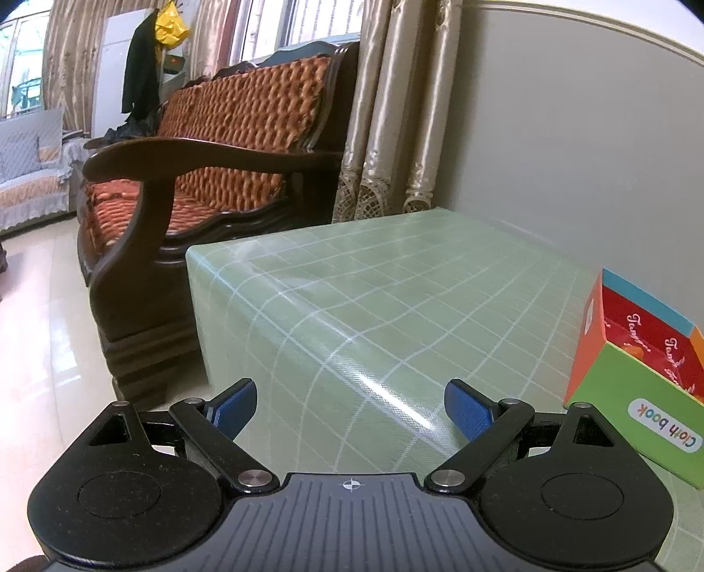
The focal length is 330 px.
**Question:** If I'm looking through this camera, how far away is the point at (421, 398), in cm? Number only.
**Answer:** 17.5

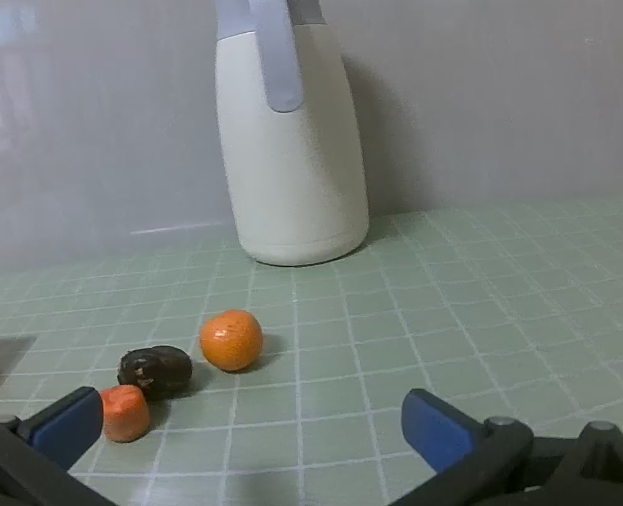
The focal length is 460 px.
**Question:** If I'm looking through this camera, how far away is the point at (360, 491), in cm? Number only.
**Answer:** 18.1

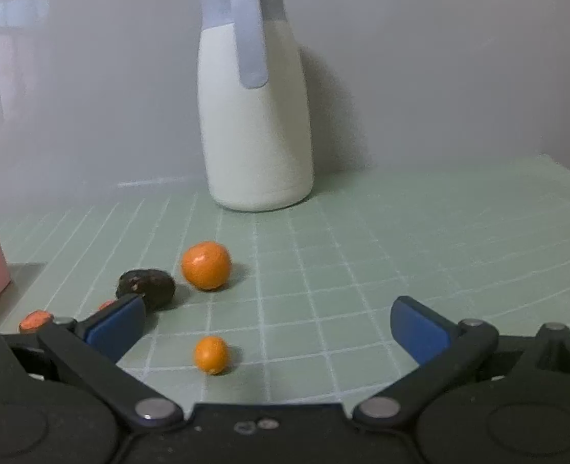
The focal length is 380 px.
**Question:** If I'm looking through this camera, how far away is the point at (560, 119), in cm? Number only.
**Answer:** 52.7

